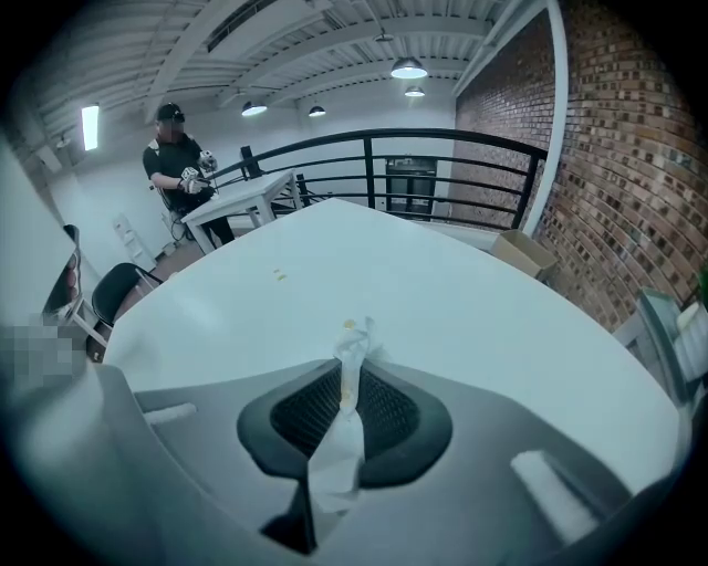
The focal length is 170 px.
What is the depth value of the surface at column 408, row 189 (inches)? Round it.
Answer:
Around 205 in.
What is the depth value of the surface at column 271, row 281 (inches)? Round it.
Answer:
Around 7 in.
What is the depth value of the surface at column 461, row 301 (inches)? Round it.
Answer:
Around 5 in.
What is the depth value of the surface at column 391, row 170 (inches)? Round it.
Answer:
Around 194 in.
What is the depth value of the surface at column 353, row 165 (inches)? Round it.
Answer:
Around 165 in.
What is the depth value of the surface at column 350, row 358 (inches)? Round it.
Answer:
Around 4 in.
